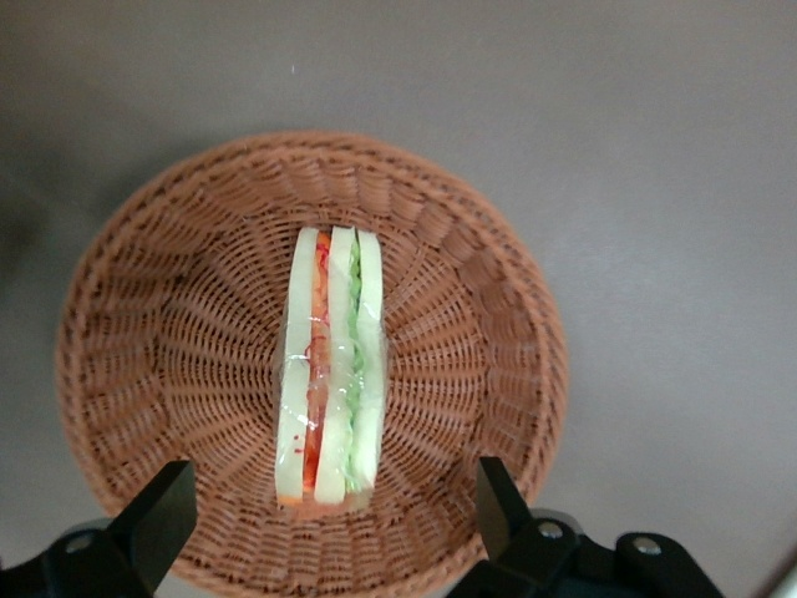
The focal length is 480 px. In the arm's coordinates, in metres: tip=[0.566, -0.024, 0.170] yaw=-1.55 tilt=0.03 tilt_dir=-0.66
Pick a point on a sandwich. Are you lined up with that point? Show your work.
Sandwich: at (331, 366)
Spot straight below the gripper: (373, 391)
Error right in the image ≈ -0.021 m
Error up in the image ≈ 0.012 m
Image right, in the arm's axes = (cos(yaw), sin(yaw)) = (cos(-1.55), sin(-1.55)) = (0.021, -1.000)
Image up, in the arm's axes = (-sin(yaw), cos(yaw)) = (1.000, 0.021)
Move = error right × image right + error up × image up = -0.021 × (0.021, -1.000) + 0.012 × (1.000, 0.021) = (0.012, 0.021) m
Goal = tip + move = (0.566, -0.024) + (0.012, 0.021) = (0.578, -0.003) m
Distance to move = √(0.012² + 0.021²) = 0.024 m
Lined up (within 0.02 m)? 0.024 ≥ 0.02, so no
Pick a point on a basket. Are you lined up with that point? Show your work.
Basket: at (150, 312)
Spot straight below the gripper: (373, 391)
Error right in the image ≈ -0.142 m
Error up in the image ≈ 0.030 m
Image right, in the arm's axes = (cos(yaw), sin(yaw)) = (cos(-1.55), sin(-1.55)) = (0.021, -1.000)
Image up, in the arm's axes = (-sin(yaw), cos(yaw)) = (1.000, 0.021)
Move = error right × image right + error up × image up = -0.142 × (0.021, -1.000) + 0.030 × (1.000, 0.021) = (0.027, 0.143) m
Goal = tip + move = (0.566, -0.024) + (0.027, 0.143) = (0.593, 0.119) m
Distance to move = √(0.027² + 0.143²) = 0.146 m
Lined up (within 0.02 m)? 0.146 ≥ 0.02, so no
